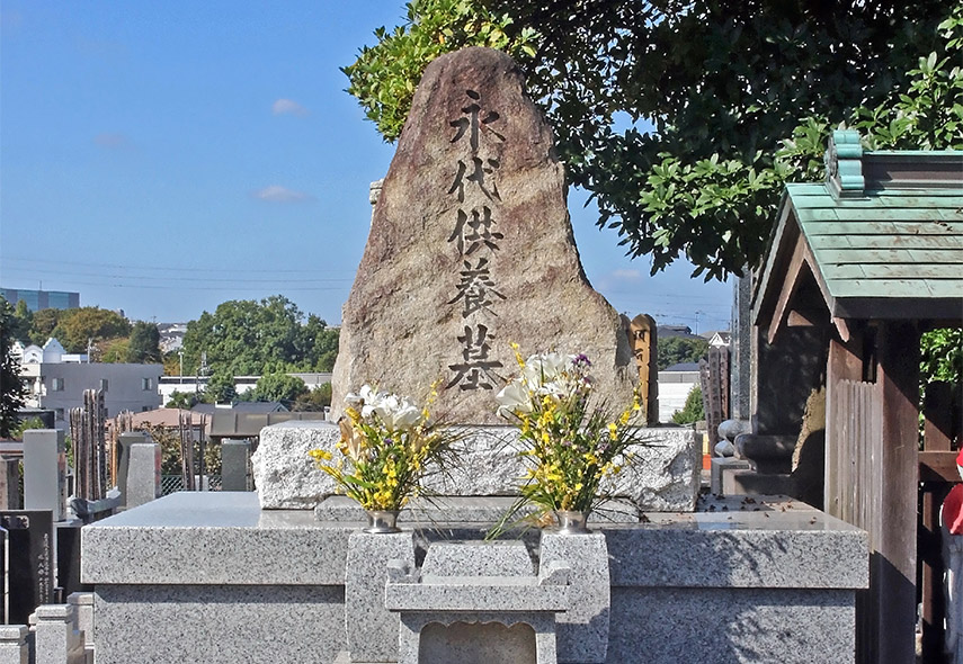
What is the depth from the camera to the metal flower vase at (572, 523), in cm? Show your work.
Edges: (557, 522), (587, 522)
True span parallel to the image plane: about 14.6 cm
Span in pixels = 587 - 557 = 30 px
Focal length: about 1150 px
Depth = focal length * true span / span in pixels = 1150 * 14.6 / 30 = 559.7 cm
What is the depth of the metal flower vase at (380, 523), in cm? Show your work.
Edges: (365, 530), (399, 529)
True span parallel to the image plane: about 16.8 cm
Span in pixels = sqrt((399 - 365)^2 + (530 - 529)^2) = 34 px
Depth = focal length * true span / span in pixels = 1150 * 16.8 / 34 = 568.2 cm
